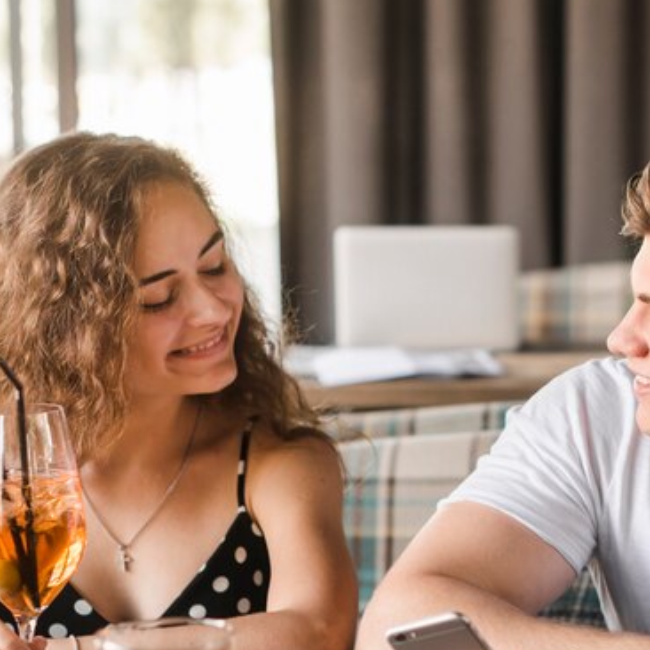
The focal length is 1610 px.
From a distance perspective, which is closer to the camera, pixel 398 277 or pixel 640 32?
pixel 398 277

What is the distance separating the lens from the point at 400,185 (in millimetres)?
4698

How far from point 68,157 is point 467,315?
6.03ft

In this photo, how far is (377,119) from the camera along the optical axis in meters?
4.63

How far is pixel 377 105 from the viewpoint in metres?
4.62

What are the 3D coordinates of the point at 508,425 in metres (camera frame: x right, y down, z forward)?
(0.22, 0.12, 1.89)

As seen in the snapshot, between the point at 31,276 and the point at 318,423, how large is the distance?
410mm

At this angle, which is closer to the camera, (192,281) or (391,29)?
(192,281)

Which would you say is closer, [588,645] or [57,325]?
[588,645]

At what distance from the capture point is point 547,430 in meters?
1.83

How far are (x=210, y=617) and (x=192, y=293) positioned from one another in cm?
38

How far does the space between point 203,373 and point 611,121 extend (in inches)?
112

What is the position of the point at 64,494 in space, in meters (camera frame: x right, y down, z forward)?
(-0.22, 0.14, 1.35)

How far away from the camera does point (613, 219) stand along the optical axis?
4.52 meters

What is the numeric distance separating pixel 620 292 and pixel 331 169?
3.20 feet

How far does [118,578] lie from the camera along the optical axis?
6.36ft

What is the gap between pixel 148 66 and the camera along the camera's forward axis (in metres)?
4.95

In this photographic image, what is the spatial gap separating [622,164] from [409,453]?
253cm

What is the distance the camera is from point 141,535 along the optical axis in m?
1.97

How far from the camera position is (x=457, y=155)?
4.60 metres

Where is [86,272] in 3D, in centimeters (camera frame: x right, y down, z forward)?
(-28, -6, 190)

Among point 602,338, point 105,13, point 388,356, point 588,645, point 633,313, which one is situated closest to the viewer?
point 588,645

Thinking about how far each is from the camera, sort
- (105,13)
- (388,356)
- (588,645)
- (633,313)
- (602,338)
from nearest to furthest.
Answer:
(588,645)
(633,313)
(388,356)
(602,338)
(105,13)
